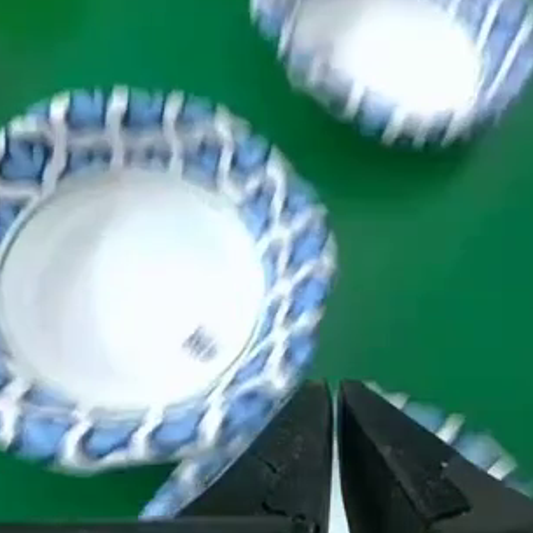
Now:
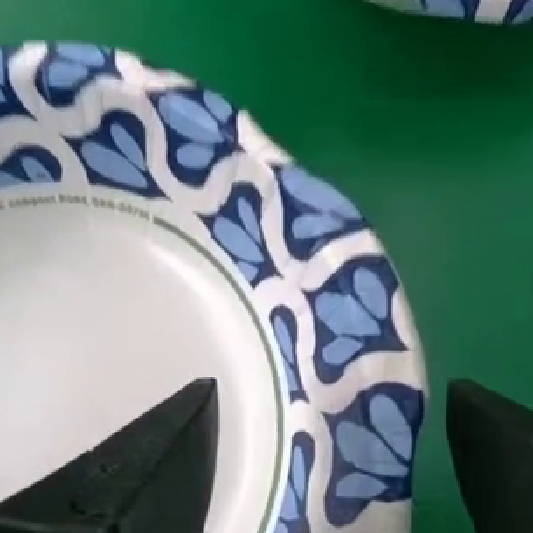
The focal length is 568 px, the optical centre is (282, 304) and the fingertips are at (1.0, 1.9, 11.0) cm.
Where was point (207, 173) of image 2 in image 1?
[246, 182]
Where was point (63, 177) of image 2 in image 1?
[169, 169]
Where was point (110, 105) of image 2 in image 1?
[208, 139]
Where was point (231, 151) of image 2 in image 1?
[260, 173]
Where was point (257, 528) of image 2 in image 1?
[233, 359]
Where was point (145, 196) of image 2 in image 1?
[209, 189]
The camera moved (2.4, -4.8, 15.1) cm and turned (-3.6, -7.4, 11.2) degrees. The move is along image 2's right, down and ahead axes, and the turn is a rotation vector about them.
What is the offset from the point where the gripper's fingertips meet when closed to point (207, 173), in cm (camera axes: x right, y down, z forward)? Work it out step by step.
Same point in image 1: (246, 182)
Lens distortion: small
Without the rotation = (246, 182) rotated by (3.6, 7.4, -11.2) degrees = (292, 147)
Shift in x = 292 - 207 = 85 px
Pixels from centre = 292 - 282 = 10 px
Depth = (focal length · move right - pixels from centre · move ahead) / shift = (568 · 2.4 - 10 · 15.1) / 85 = (1363.2 - 151) / 85 = 1212.2 / 85 = 14.3 cm
Right of the camera = (x - centre x) · depth / focal length = (207 - 282) · 14.3 / 568 = -1.9 cm
Down from the camera = (y - centre y) · depth / focal length = (173 - 304) · 14.3 / 568 = -3.3 cm
From the fingertips = (right, down, depth) - fingertips = (-1.9, -3.3, 14.3) - (1.0, 1.9, 11.0) = (-2.9, -5.2, 3.3) cm
Between the fingers? no
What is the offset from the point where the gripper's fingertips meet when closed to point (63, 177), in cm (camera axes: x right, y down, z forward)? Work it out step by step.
Same point in image 1: (169, 169)
Lens distortion: small
Without the rotation = (169, 169) rotated by (3.6, 7.4, -11.2) degrees = (215, 151)
Shift in x = 215 - 63 = 152 px
Pixels from centre = 215 - 282 = -67 px
Depth = (focal length · move right - pixels from centre · move ahead) / shift = (568 · 2.4 - (-67) · 15.1) / 152 = (1363.2 - (-1011.7)) / 152 = 2374.9 / 152 = 15.6 cm
Right of the camera = (x - centre x) · depth / focal length = (63 - 282) · 15.6 / 568 = -6.0 cm
Down from the camera = (y - centre y) · depth / focal length = (177 - 304) · 15.6 / 568 = -3.5 cm
From the fingertips = (right, down, depth) - fingertips = (-6.0, -3.5, 15.6) - (1.0, 1.9, 11.0) = (-7.0, -5.4, 4.6) cm
Between the fingers? no
